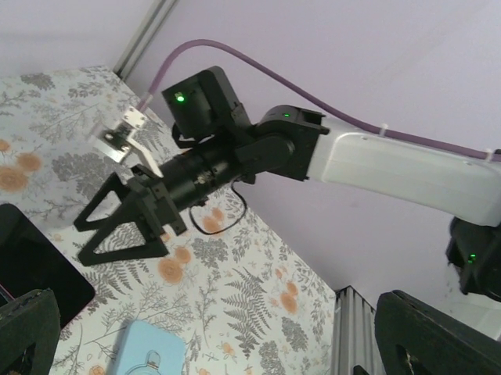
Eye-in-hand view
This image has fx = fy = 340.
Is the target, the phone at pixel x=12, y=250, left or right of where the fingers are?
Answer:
left
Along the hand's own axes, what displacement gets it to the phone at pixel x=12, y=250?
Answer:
21.1 centimetres left, 13.7 centimetres down, 21.5 centimetres forward
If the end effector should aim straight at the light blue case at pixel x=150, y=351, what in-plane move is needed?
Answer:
7.2 centimetres left, 25.3 centimetres down
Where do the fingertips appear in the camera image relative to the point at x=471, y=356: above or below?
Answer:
above
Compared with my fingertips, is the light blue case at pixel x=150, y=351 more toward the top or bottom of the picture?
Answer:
bottom
